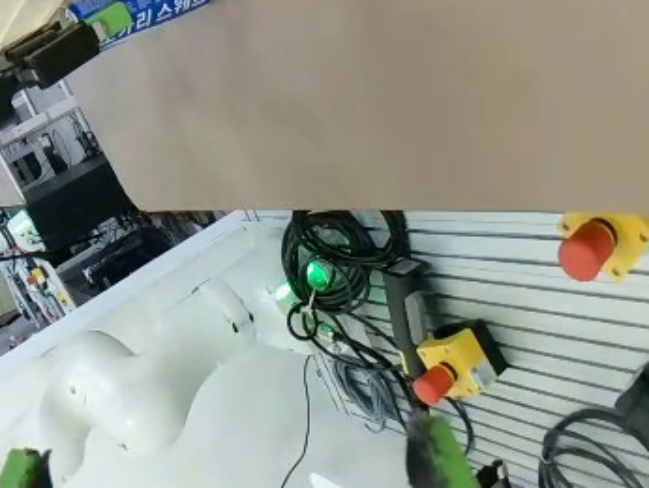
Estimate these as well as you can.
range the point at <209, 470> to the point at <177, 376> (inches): 53.6
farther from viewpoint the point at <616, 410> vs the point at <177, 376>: point at <177, 376>
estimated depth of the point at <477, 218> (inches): 28.4
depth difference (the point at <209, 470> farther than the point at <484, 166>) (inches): 63.7
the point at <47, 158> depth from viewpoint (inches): 157.7
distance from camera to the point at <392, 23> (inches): 18.2
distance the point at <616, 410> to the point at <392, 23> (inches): 19.2
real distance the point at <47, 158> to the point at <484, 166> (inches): 158.1
